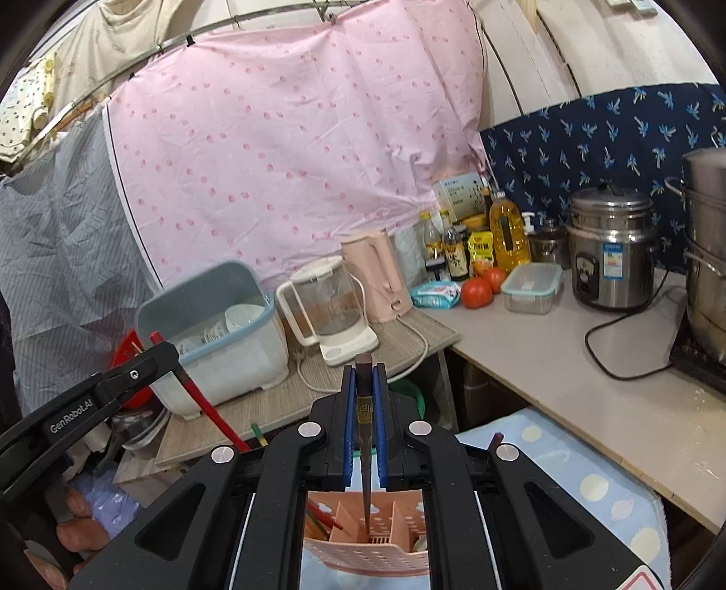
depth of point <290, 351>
approximately 725 millimetres
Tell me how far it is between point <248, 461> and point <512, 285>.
approximately 701 millimetres
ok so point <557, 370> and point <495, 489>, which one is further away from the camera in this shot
point <557, 370>
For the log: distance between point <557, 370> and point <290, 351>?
approximately 631 millimetres
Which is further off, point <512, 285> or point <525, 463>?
point <512, 285>
